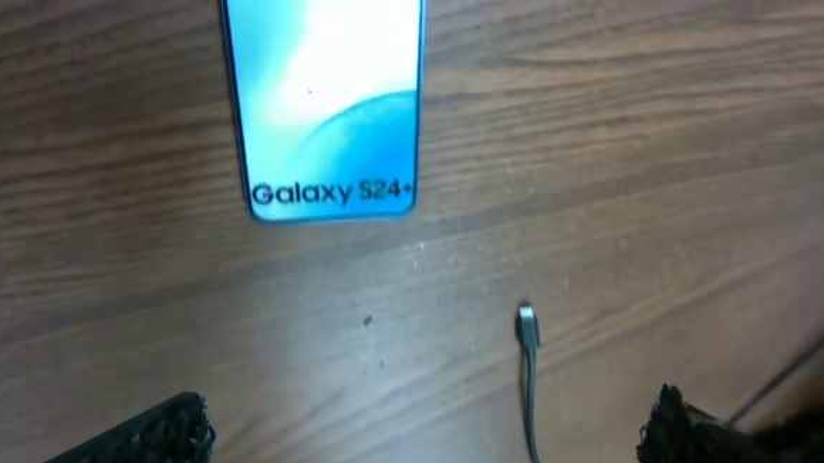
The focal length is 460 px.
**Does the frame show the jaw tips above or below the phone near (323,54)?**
Below.

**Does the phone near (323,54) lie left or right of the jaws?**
Left.

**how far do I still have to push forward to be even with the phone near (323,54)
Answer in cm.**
12 cm.

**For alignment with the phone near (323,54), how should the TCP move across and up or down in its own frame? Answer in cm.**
Left: 4 cm, up: 6 cm.

